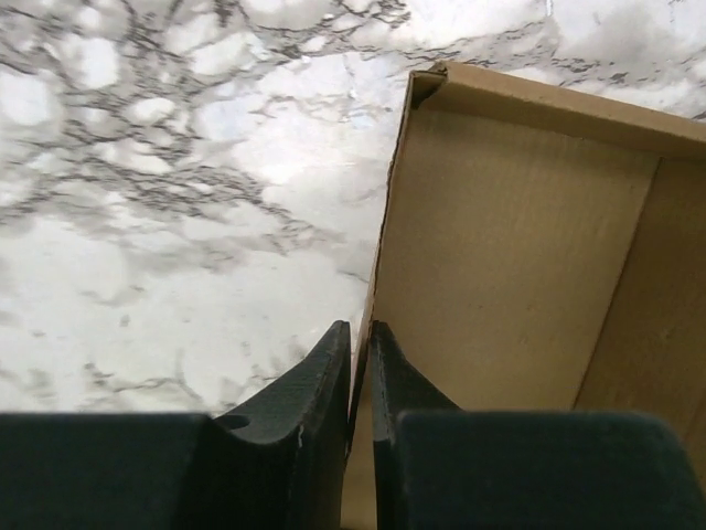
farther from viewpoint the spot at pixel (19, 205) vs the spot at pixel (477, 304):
the spot at pixel (19, 205)
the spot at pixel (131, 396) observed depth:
24.7 centimeters
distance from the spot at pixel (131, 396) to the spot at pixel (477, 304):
18.1 centimeters
